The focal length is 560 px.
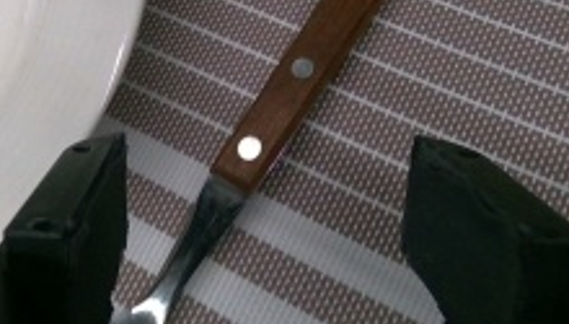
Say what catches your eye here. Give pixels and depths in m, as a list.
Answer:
- wooden-handled fork (252, 154): 0.155 m
- striped placemat (492, 42): 0.174 m

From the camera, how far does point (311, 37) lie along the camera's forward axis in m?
0.164

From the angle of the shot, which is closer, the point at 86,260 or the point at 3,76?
the point at 86,260

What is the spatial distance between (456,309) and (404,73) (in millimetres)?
96

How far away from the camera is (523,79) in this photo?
0.171 m

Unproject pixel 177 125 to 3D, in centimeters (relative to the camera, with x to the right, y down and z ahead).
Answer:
(-3.3, -1.1, 16.8)

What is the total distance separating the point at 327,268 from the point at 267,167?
0.104 feet

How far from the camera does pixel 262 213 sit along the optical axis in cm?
16.2

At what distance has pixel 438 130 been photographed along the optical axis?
0.167m

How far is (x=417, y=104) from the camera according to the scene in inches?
6.65

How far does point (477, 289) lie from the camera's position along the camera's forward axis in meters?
0.084

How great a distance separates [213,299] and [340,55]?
0.078 metres

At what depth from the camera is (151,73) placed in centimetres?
17.3

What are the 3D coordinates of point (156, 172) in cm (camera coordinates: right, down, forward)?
(-3.8, 0.3, 16.5)

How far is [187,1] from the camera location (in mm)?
179

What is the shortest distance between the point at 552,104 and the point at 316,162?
0.223 ft

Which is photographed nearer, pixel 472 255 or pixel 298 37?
pixel 472 255

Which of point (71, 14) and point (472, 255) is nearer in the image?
point (472, 255)
